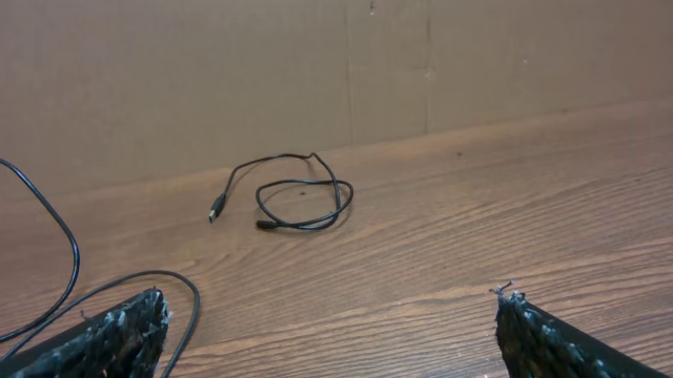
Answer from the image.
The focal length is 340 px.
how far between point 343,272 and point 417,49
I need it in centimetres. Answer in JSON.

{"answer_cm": 42.5}

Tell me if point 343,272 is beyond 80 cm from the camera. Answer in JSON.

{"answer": false}

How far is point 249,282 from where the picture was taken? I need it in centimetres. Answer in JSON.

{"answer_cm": 35.0}

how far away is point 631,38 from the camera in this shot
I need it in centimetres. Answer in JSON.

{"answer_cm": 65.6}

